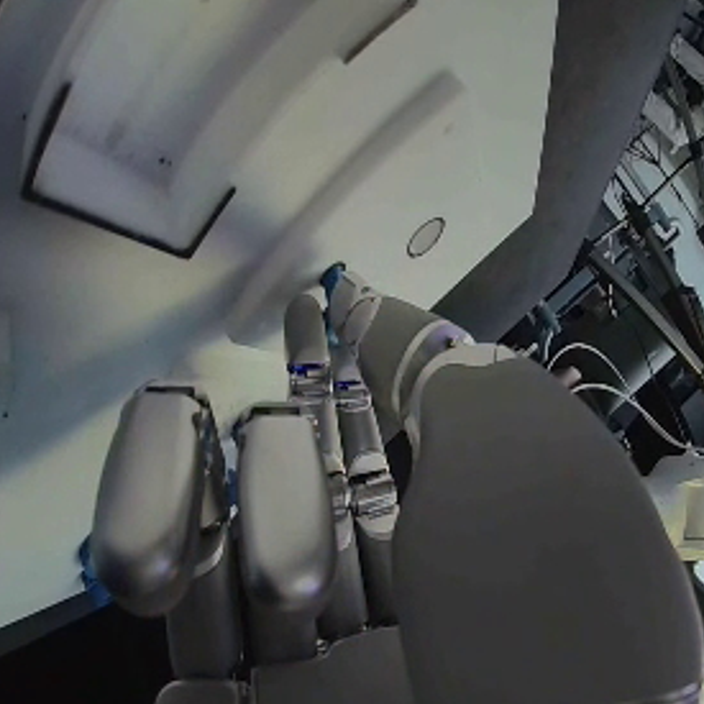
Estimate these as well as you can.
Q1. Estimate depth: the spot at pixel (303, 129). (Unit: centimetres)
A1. Around 9.1cm.

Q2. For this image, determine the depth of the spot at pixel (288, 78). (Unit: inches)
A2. About 2.5in from the camera.

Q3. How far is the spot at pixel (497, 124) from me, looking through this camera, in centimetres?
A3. I'd say 13.3cm.

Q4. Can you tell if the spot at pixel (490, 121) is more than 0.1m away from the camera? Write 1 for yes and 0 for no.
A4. 1

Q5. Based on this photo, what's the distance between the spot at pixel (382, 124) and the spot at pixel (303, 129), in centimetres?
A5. It comes to 2.8cm.

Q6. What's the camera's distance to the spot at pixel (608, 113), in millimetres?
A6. It's 177mm away.

